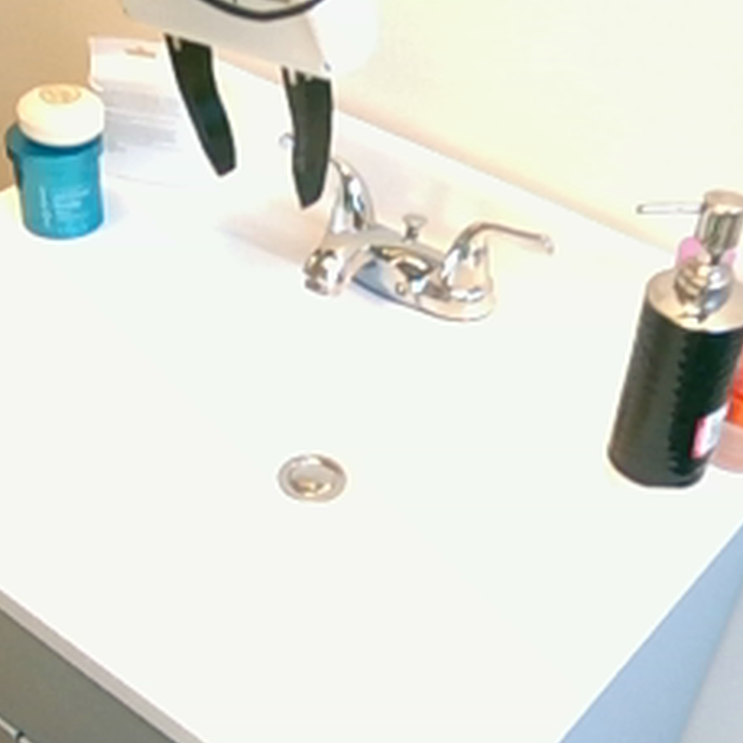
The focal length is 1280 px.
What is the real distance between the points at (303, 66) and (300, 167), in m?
0.072
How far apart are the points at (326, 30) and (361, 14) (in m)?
0.026
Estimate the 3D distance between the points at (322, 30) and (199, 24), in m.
0.114
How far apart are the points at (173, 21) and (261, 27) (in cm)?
8.5
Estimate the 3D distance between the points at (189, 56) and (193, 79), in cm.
1.5
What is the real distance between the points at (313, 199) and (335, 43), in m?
0.123
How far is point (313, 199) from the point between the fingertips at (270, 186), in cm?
4.8
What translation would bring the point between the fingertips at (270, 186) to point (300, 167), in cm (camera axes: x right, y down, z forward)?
2.0, 0.3, -5.3
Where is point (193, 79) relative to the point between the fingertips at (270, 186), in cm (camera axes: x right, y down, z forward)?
-4.8, -6.2, -2.1
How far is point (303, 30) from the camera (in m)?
0.696
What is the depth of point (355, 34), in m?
0.693
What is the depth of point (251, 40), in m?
0.733
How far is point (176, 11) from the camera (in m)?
0.770
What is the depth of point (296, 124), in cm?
75.7
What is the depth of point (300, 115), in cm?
75.0
